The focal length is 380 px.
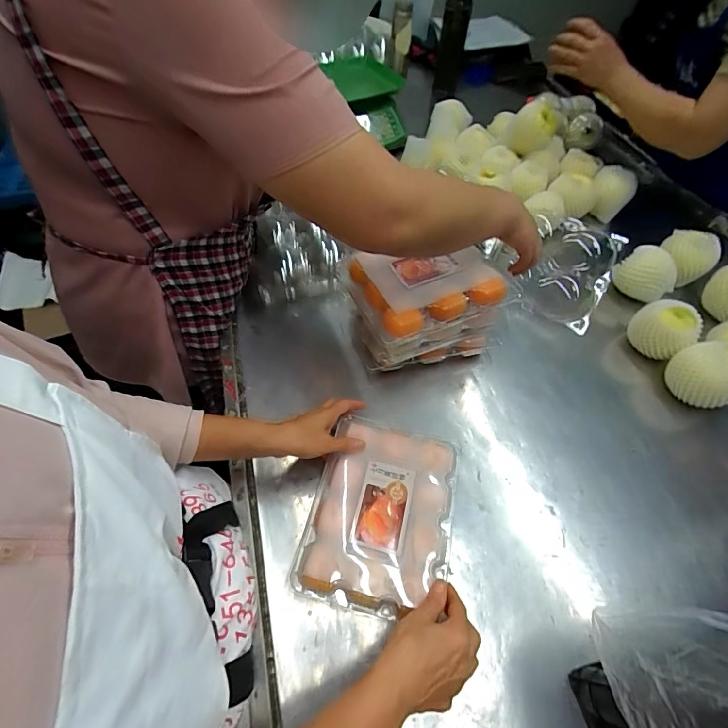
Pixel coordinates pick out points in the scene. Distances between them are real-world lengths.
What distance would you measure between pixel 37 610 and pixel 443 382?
54.8 cm

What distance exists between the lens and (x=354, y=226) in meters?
0.392

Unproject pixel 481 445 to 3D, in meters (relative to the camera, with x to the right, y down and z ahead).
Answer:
(0.171, 0.119, 0.558)

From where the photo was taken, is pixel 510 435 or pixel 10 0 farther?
pixel 510 435

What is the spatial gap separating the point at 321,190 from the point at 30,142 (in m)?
0.324

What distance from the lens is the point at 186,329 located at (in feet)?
1.940

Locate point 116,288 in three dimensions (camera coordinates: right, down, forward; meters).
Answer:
(-0.336, -0.103, 0.520)

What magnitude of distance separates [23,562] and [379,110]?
1.154 m

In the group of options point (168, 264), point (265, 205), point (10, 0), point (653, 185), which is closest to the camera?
point (10, 0)

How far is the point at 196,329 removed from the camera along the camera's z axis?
1.959 ft

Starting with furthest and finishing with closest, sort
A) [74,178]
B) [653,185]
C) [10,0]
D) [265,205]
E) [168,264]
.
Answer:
[653,185] > [265,205] > [168,264] > [74,178] > [10,0]

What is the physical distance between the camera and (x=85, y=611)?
0.597ft

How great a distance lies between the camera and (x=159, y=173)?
425 millimetres

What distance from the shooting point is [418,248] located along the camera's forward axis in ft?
1.394

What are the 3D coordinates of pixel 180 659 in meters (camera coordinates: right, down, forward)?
(-0.111, 0.179, 0.231)

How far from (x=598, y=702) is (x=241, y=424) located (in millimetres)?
452

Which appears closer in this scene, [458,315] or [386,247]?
[386,247]

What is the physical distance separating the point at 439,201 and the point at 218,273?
359 millimetres

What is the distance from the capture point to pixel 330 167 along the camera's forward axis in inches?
13.89

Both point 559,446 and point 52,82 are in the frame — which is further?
point 559,446

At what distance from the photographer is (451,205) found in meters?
0.412

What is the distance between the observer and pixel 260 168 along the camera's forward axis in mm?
369

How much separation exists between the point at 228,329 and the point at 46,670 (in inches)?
20.31
